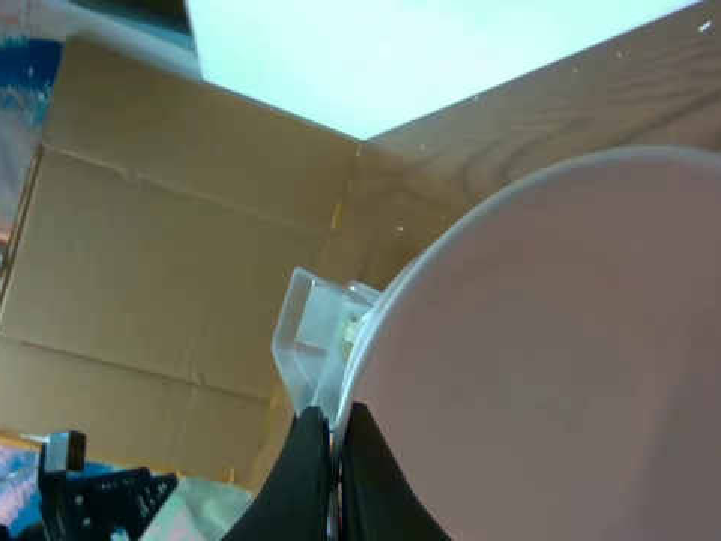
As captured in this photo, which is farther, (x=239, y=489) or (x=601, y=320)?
(x=239, y=489)

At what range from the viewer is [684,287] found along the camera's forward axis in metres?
0.128

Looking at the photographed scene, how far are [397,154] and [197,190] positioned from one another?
1.370 ft

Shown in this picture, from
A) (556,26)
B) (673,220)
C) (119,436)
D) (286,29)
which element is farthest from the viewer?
(119,436)

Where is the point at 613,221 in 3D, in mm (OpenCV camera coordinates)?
(60, -12, 119)

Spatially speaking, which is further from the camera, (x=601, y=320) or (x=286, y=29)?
(x=286, y=29)

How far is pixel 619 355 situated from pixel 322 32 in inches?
20.61

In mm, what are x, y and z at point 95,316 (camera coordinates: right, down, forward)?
(-531, 92, 937)

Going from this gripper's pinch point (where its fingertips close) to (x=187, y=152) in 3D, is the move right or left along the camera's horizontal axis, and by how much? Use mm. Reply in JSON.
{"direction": "left", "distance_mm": 338}

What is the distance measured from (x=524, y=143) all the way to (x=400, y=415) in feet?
1.291

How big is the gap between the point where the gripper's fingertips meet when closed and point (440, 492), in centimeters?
4.7

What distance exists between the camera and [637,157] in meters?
0.110

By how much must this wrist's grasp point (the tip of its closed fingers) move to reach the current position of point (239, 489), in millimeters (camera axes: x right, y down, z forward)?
(-268, 461, 992)

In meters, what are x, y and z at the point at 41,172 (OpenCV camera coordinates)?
(-0.605, -0.187, 0.876)

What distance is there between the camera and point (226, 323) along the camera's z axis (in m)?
1.016

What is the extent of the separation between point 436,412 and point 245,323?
94.7cm

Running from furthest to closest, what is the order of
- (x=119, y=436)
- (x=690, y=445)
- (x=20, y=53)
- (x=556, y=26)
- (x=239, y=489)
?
(x=239, y=489), (x=119, y=436), (x=20, y=53), (x=556, y=26), (x=690, y=445)

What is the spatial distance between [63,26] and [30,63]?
0.311 ft

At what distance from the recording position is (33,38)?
2.834ft

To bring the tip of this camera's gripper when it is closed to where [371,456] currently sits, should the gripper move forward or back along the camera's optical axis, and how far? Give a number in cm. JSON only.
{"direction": "back", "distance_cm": 2.4}

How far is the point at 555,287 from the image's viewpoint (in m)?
0.126

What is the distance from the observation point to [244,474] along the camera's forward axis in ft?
3.526

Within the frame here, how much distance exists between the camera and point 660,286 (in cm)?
12.9

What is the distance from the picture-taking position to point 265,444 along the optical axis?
104.7 centimetres

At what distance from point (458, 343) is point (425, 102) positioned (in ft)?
2.040

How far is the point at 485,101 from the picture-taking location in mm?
558

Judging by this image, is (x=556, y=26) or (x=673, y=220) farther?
(x=556, y=26)
